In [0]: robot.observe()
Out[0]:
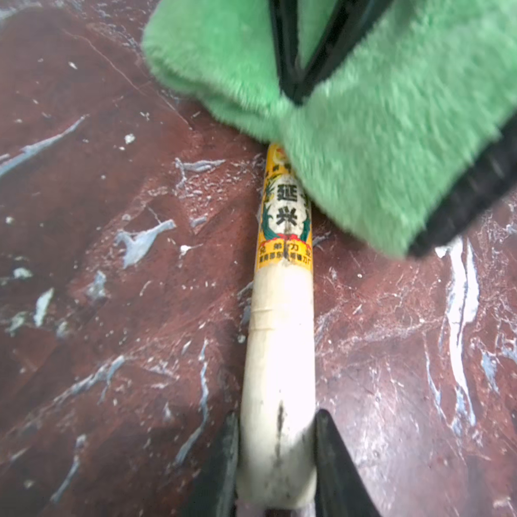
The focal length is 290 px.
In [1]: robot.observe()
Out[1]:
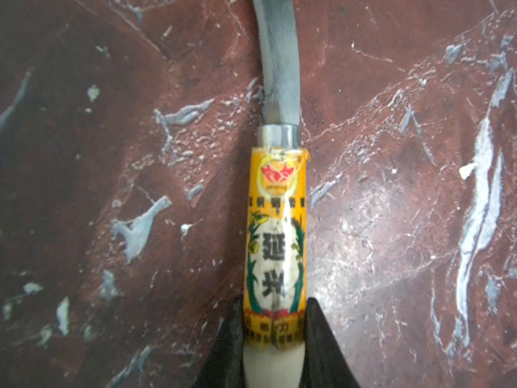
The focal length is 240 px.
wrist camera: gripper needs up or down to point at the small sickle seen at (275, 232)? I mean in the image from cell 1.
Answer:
up
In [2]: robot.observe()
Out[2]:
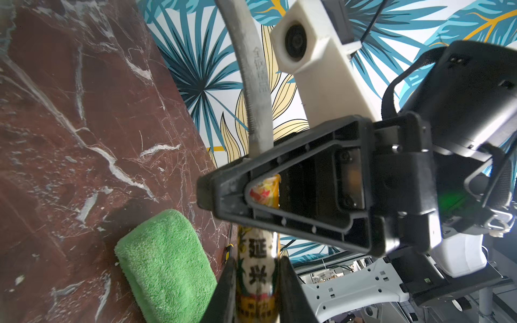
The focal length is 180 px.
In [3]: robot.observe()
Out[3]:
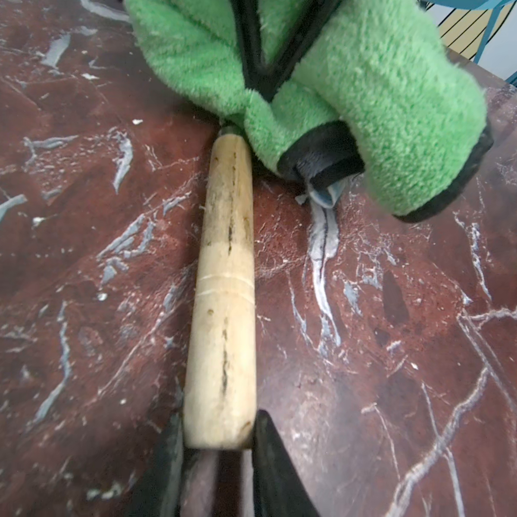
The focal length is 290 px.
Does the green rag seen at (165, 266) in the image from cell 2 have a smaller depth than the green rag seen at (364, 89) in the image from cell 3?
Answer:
no
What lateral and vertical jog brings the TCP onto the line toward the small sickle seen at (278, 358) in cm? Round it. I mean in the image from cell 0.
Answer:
0 centimetres to the right and 2 centimetres up
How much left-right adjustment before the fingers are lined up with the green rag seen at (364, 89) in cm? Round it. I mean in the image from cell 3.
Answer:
5 centimetres to the right
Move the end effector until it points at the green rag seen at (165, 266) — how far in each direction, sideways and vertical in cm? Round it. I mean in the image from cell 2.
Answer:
10 centimetres to the left and 10 centimetres down
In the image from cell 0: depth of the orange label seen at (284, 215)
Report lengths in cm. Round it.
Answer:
11 centimetres
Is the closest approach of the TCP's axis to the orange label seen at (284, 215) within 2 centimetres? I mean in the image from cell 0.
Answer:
no
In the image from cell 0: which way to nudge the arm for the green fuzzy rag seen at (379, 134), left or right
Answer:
right
